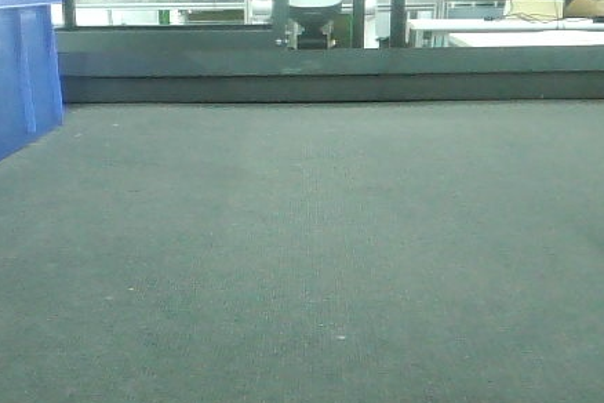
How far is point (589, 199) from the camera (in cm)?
62.1
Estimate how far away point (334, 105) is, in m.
1.067
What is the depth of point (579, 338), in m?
0.384
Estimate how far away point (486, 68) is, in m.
1.022
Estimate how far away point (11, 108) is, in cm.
79.2
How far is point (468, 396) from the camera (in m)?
0.334
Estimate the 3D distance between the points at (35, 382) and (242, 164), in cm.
47.6
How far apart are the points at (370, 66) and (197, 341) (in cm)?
77.0
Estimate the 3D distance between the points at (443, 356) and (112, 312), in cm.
20.5
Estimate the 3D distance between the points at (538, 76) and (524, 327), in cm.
75.3
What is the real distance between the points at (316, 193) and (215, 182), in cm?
11.1
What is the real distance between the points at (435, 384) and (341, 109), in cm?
79.3
